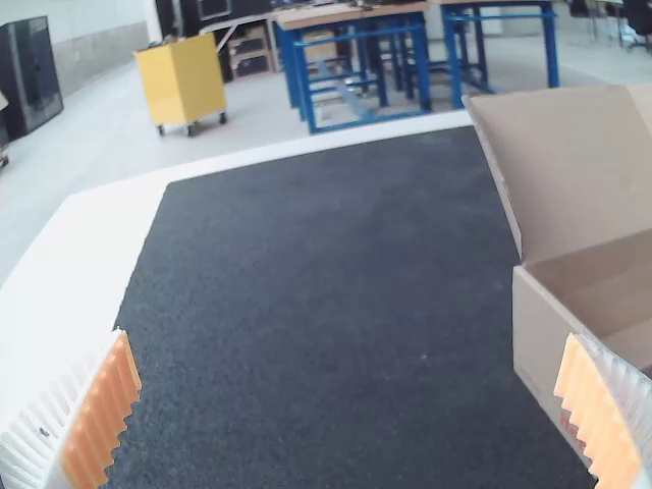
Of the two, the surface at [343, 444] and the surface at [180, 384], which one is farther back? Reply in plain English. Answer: The surface at [180, 384] is further away.
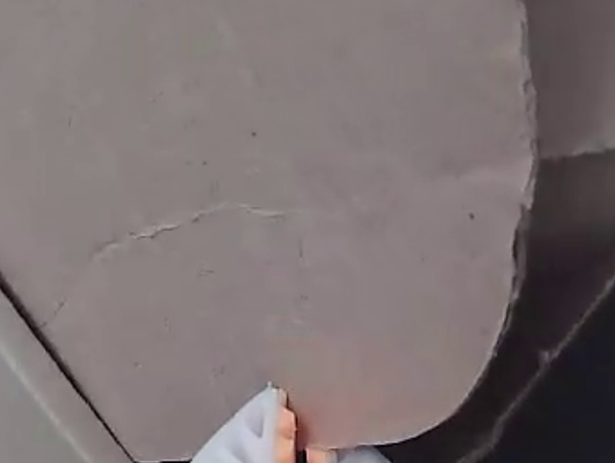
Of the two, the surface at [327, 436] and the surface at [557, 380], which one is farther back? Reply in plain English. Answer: The surface at [557, 380] is further away.
